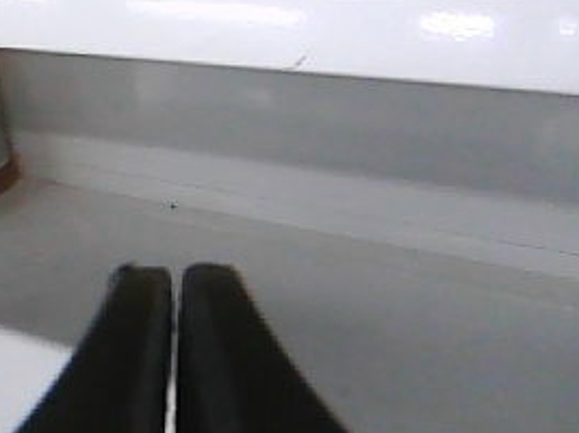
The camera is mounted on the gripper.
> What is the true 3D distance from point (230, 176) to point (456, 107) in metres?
It comes to 0.211 m.
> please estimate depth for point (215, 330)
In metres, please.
I'd say 0.101 m.
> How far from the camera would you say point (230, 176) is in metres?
That's 0.844 m.
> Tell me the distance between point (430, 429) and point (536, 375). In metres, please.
About 0.076 m, straight-line.
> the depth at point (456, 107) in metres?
Roughly 0.705 m from the viewpoint.
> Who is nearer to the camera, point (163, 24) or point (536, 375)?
point (163, 24)
